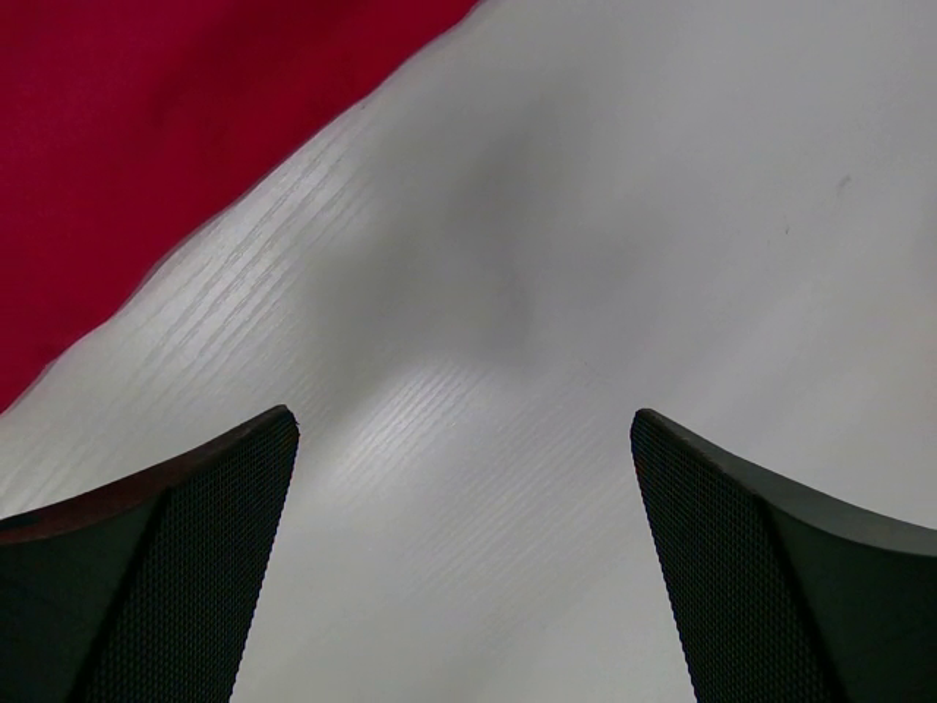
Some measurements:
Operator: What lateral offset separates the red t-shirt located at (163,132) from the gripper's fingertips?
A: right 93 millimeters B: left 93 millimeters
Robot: B
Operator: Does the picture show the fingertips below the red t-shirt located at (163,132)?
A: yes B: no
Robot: A
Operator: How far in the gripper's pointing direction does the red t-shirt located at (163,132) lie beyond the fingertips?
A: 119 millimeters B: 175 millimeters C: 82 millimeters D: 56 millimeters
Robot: C
